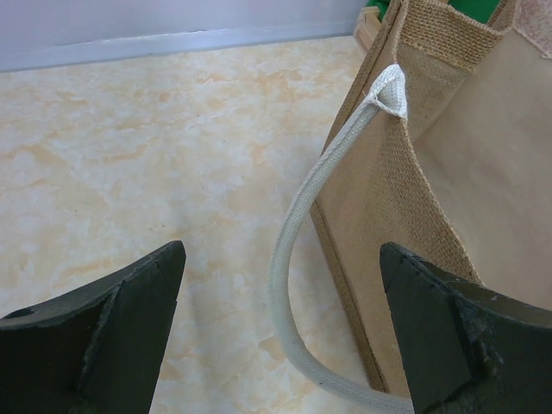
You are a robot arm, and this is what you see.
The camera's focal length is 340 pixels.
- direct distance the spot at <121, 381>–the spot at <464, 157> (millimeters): 356
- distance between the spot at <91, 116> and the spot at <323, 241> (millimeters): 355
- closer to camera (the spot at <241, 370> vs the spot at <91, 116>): spot at <241, 370>
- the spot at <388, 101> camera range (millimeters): 165
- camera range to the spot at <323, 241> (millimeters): 402
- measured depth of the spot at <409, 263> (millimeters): 116
